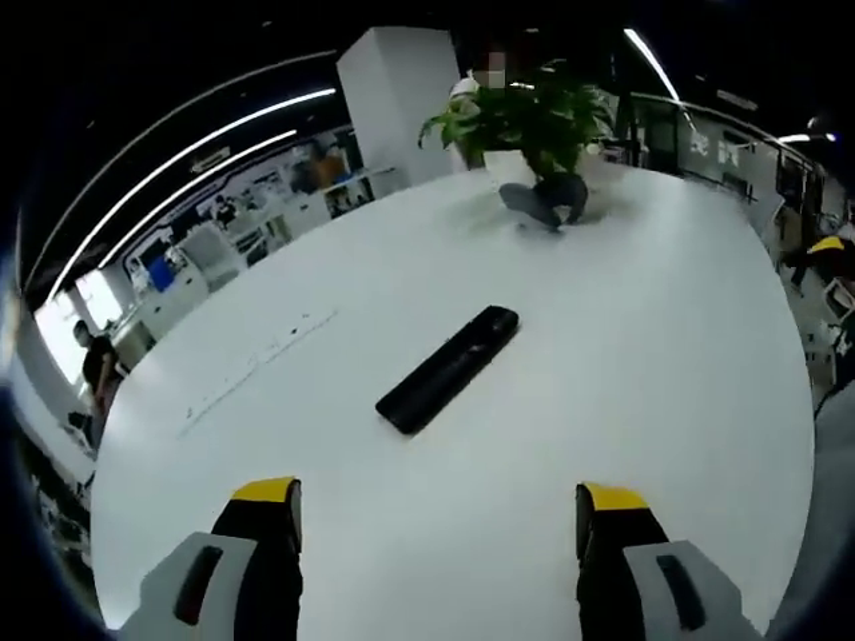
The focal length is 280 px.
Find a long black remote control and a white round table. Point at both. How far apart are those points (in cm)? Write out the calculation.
Long black remote control: pixel (446, 369), depth ≈ 23.8 cm
White round table: pixel (641, 334), depth ≈ 23.1 cm
Difference in the image plane ≈ 19.8 cm
Depth difference = 23.8 − 23.1 = 0.7 cm
Distance = √(difference in the image plane² + depth difference²) = √(19.8² + 0.7²) = 19.8 cm
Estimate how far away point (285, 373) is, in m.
0.295
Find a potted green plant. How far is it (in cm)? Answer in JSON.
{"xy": [532, 114], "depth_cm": 36.0}
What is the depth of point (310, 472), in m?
0.197
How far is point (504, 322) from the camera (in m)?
0.266
